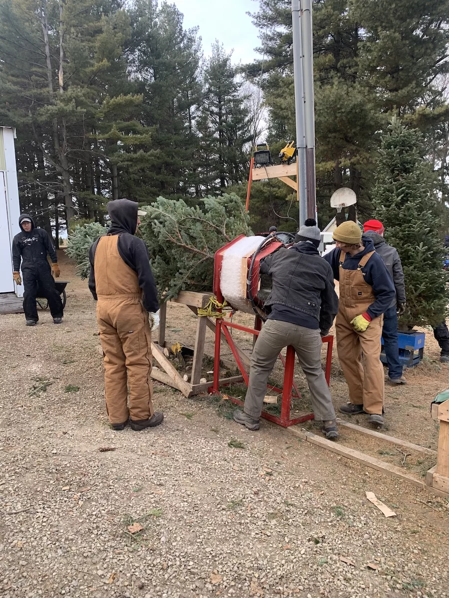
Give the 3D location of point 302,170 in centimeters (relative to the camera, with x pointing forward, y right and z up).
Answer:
(626, 113, 186)

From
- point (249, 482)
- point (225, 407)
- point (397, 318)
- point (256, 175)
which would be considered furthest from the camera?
point (256, 175)

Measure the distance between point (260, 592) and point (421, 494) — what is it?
1566 mm

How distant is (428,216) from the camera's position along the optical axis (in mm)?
6473

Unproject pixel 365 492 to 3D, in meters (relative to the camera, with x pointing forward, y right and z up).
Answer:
(3.17, 1.04, -1.42)

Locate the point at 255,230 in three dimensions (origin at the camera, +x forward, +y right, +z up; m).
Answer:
(21.75, 1.57, 3.45)

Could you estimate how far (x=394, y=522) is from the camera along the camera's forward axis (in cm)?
283

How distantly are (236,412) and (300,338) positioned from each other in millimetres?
1139

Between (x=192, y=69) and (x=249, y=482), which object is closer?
(x=249, y=482)

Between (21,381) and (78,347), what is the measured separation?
1.58 metres

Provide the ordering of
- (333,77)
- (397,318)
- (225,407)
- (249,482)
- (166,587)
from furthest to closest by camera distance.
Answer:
(333,77) > (397,318) > (225,407) > (249,482) > (166,587)

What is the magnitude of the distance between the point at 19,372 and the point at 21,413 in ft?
4.49

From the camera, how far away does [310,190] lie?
6.31 meters

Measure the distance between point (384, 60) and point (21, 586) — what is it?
16.3 m

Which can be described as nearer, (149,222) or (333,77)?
(149,222)

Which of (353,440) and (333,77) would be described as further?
(333,77)

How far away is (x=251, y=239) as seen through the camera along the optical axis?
15.1 ft

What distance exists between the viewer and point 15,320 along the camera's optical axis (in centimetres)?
903

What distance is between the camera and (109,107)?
1888 centimetres

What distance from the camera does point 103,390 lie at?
5121 millimetres

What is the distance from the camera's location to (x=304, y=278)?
3.78 m

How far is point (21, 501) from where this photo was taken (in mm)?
2850

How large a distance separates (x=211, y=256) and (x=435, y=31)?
1346 centimetres
